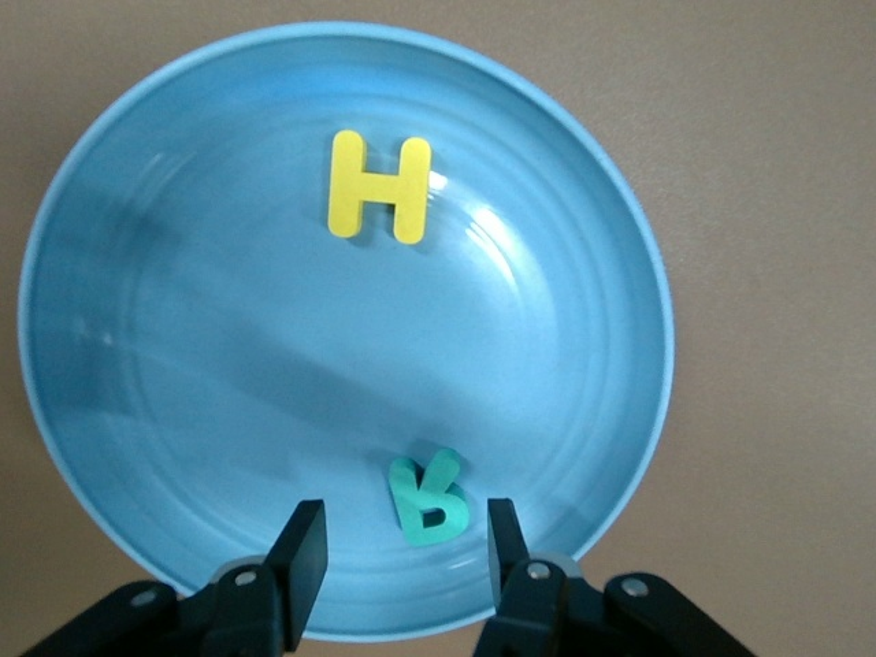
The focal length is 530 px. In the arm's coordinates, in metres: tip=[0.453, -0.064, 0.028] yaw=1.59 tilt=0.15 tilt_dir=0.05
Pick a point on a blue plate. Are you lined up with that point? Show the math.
Blue plate: pixel (233, 362)
Spot straight below the gripper: (409, 486)
Offset right in the picture ≈ -0.059 m
Offset up in the picture ≈ 0.044 m
Picture right, in the arm's axes = (cos(yaw), sin(yaw)) = (cos(1.59), sin(1.59)) = (-0.019, 1.000)
Picture up, in the arm's axes = (-sin(yaw), cos(yaw)) = (-1.000, -0.019)
Move = offset right · picture right + offset up · picture up = -0.059 · (-0.019, 1.000) + 0.044 · (-1.000, -0.019) = (-0.043, -0.060) m
Goal = tip + move = (0.453, -0.064) + (-0.043, -0.060) = (0.410, -0.124) m
Length of the move = √((-0.043)² + (-0.060)²) = 0.074 m
Lined up (within 0.02 m)? 0.074 ≥ 0.02, so no
